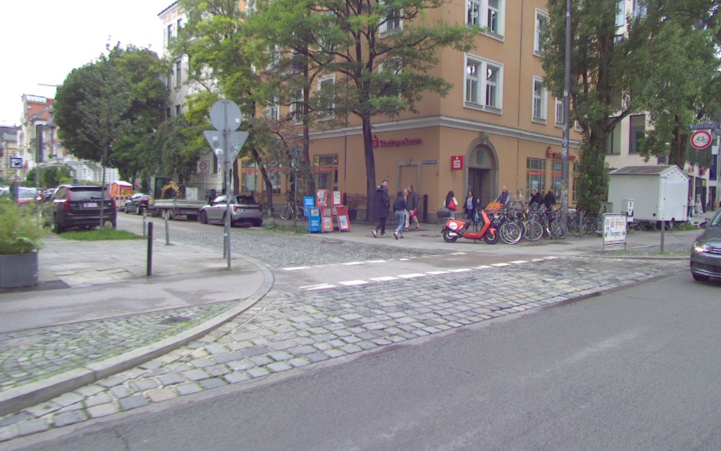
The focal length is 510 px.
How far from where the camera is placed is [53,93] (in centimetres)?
4280

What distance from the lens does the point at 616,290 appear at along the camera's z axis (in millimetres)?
8809

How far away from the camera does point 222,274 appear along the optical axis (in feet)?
28.6

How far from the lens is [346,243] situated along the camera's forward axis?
589 inches

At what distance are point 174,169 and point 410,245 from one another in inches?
1235

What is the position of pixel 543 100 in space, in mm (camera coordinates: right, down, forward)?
(10906, -7188, 30339)

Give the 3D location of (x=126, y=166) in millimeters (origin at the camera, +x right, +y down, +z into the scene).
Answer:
(-21141, -5135, 44875)

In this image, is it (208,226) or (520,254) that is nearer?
(520,254)

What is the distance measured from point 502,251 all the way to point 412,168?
40.2 feet

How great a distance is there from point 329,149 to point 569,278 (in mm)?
22076

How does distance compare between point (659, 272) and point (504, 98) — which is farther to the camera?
point (504, 98)

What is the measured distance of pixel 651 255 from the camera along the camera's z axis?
1334 centimetres

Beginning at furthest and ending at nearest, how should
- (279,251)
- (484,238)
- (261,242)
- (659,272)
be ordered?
1. (484,238)
2. (261,242)
3. (279,251)
4. (659,272)

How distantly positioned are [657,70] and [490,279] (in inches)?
544

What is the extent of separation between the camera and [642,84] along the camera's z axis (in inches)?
769

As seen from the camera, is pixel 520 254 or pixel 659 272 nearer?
pixel 659 272

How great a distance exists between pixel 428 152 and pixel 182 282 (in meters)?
18.1

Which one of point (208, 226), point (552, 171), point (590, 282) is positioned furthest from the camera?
point (552, 171)

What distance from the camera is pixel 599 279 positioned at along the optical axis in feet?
31.5

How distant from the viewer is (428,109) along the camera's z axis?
79.6 ft

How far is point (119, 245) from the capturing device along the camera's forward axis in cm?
1271

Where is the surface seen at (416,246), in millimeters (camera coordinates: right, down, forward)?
(1591, 557, 14546)

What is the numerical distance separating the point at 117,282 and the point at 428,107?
1903cm
